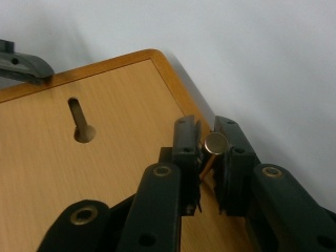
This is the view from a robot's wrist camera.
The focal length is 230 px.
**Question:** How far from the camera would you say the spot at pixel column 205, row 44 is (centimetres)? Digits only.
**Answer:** 15.8

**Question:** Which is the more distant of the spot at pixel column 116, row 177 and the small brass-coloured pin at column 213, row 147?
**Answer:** spot at pixel column 116, row 177

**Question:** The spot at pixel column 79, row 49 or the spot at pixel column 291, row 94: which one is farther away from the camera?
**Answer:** spot at pixel column 79, row 49

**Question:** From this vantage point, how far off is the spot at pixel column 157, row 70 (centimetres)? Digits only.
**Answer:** 15.0

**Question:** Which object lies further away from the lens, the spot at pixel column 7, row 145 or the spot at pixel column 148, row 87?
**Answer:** spot at pixel column 148, row 87

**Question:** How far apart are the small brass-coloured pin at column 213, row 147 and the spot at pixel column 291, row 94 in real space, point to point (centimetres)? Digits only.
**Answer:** 8.2

